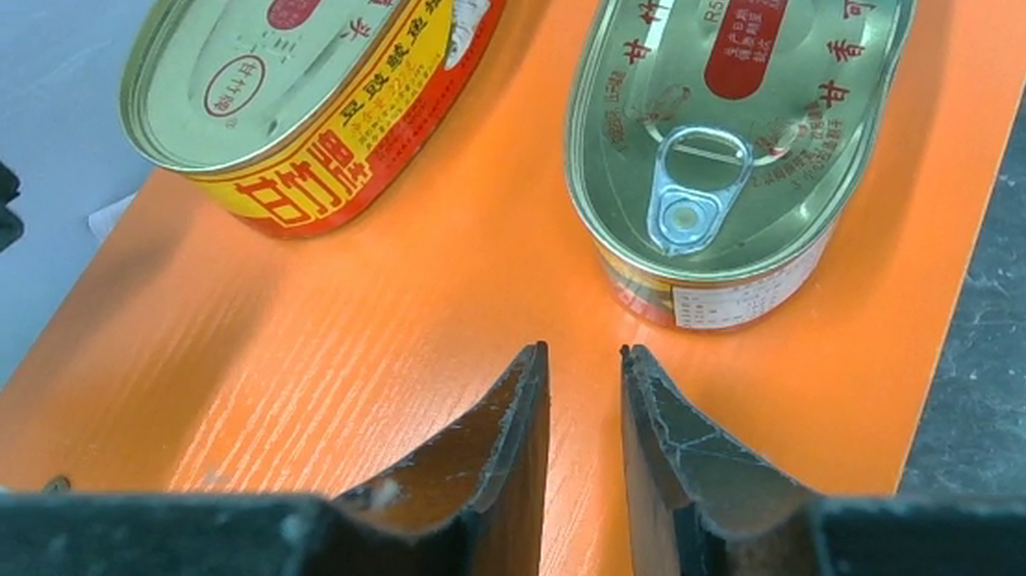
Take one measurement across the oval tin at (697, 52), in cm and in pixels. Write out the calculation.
Physical size ≈ 6.9 cm
Opposite edges: (595, 21), (880, 109)
Apparent size = √((880 - 595)² + (109 - 21)²) = 298 px
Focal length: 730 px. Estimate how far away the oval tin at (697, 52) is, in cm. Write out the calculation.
Distance = focal length × physical size / apparent size = 730 × 6.9 / 298 = 16.9 cm
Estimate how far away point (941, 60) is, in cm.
20.4
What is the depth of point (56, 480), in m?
0.20
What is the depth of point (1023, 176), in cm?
54.9
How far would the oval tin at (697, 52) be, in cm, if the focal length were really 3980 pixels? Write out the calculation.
Distance = focal length × physical size / apparent size = 3980 × 6.9 / 298 = 92.2 cm
